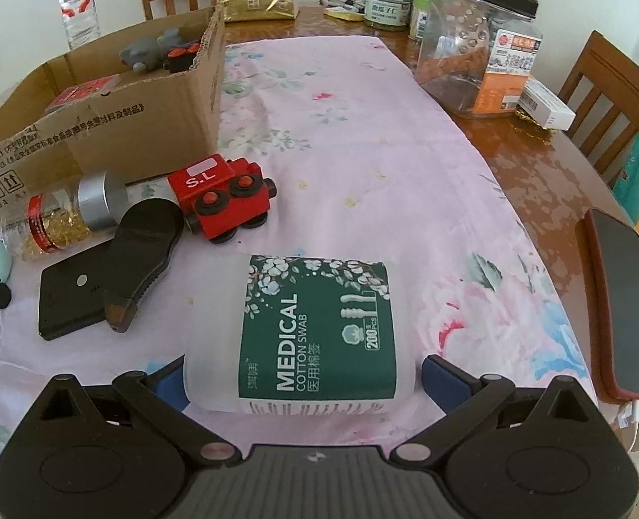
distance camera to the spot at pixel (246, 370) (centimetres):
10.3
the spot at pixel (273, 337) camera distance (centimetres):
11.1
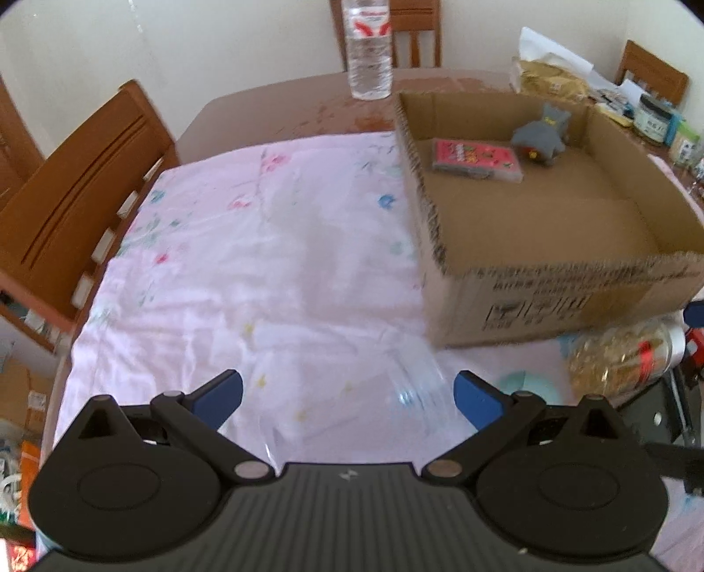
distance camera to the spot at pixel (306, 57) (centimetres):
97.4
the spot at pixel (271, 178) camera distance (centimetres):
32.0
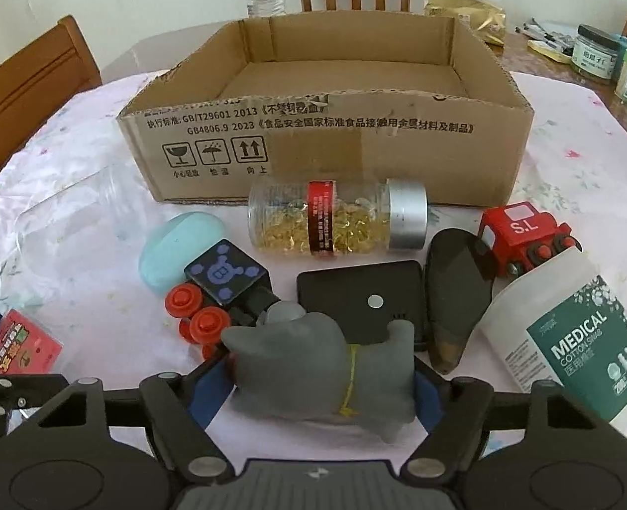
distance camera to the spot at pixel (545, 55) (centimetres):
44.3
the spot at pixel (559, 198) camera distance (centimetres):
22.8
